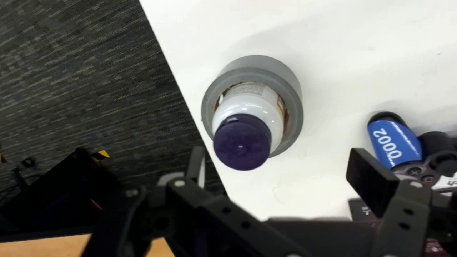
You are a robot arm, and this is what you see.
**Question:** The grey masking tape and the bottle near (248, 117): which is further from the camera? Return JSON.
**Answer:** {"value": "grey masking tape"}

**Question:** How much is the width of the bottle near (248, 117)? In centimetres, please. Round it. Return JSON.
**Answer:** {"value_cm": 6}

**Question:** How far would I have to move to get from the grey masking tape near (259, 69) to the bottle near (248, 117) in a straight line? In centimetres, please. Round it. Return JSON.
**Answer:** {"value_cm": 7}

